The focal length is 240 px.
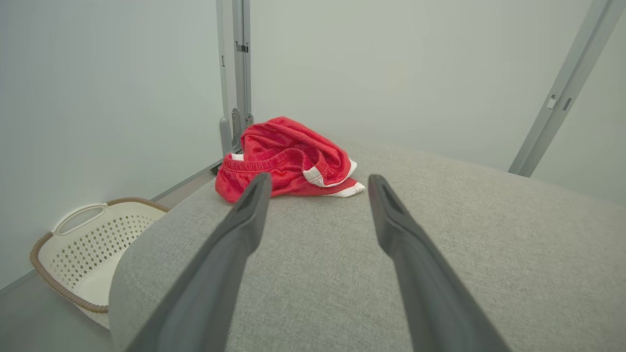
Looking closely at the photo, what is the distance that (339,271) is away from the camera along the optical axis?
250 mm

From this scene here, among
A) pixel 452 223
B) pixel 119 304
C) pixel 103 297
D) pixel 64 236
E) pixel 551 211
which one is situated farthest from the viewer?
pixel 103 297

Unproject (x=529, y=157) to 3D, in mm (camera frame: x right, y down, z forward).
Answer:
(665, -56, 720)

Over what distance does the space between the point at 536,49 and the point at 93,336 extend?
1249 mm

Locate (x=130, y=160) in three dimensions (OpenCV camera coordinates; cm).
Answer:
(-49.9, -4.3, 64.3)

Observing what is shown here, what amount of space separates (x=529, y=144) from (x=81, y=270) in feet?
4.271

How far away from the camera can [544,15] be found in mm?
553

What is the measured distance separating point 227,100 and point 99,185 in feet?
1.605

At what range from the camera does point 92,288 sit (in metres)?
0.608

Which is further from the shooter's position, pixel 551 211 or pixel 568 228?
pixel 551 211

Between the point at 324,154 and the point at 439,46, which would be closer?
the point at 324,154

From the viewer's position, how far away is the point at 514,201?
36.8cm

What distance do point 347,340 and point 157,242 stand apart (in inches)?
9.06

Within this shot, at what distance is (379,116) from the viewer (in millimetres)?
820

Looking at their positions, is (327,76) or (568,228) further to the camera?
(327,76)

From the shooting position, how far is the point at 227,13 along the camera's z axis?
75.4cm

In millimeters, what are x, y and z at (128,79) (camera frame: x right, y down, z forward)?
(-453, -237, 569)

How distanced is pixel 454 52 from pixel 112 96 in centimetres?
90.1

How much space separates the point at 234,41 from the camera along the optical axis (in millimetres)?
824

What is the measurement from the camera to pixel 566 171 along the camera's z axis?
2.280ft

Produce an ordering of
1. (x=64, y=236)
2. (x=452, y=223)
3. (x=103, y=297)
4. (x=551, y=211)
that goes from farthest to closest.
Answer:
1. (x=103, y=297)
2. (x=64, y=236)
3. (x=551, y=211)
4. (x=452, y=223)

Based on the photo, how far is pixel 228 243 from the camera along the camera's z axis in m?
0.072

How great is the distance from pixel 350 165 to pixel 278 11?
71.5 cm
